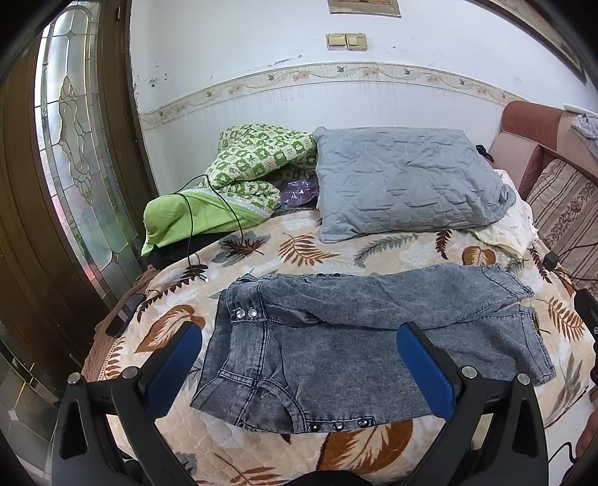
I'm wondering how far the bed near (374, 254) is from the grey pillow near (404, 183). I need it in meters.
roughly 0.226 m

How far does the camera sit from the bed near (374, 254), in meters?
About 0.556 m.

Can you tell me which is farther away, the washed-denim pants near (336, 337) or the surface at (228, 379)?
It's the washed-denim pants near (336, 337).

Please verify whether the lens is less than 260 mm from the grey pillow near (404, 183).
No

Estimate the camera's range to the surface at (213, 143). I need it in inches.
Its depth is about 37.9 in.

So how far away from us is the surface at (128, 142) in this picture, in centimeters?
I'd estimate 77.9 cm.

